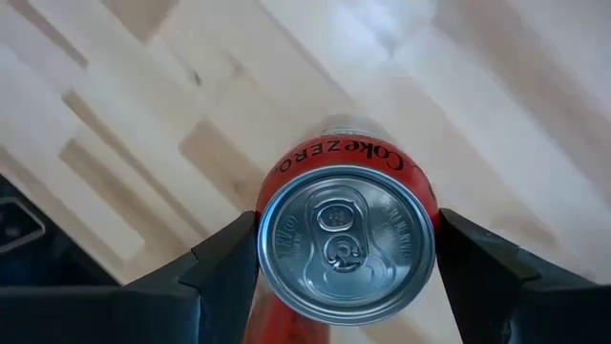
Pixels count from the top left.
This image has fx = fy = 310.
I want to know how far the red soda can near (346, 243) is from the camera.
Depth: 3.7 in.
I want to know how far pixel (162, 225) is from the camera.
Depth: 10.8 in.
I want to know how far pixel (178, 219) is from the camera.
Depth: 10.7 in.
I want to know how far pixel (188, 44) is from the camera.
Depth: 9.5 in.
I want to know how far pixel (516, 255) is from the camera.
Depth: 2.8 in.
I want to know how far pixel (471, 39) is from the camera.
Depth: 8.8 in.
